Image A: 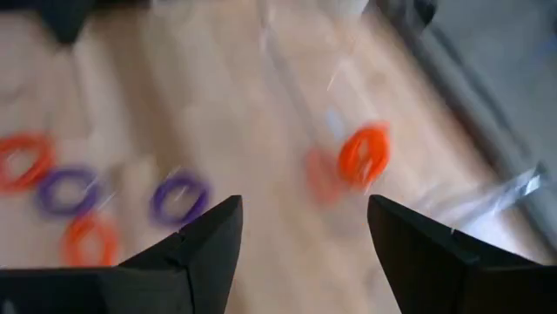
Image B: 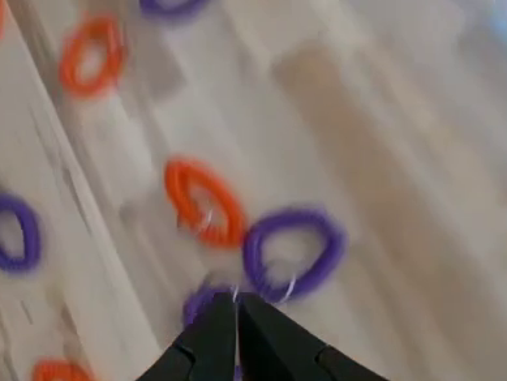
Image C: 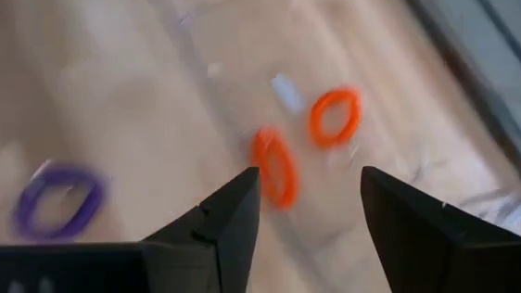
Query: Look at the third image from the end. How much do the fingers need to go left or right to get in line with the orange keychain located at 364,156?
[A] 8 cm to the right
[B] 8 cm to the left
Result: A
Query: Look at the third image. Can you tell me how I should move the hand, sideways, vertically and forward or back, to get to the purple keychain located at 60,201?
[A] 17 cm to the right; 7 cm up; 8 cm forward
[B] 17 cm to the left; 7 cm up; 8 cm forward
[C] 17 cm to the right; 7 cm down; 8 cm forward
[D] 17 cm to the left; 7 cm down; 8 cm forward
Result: D
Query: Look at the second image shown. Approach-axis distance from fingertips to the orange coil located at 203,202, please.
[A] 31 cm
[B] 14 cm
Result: B
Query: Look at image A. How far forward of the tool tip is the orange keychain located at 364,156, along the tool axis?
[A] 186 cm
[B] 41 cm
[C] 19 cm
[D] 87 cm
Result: C
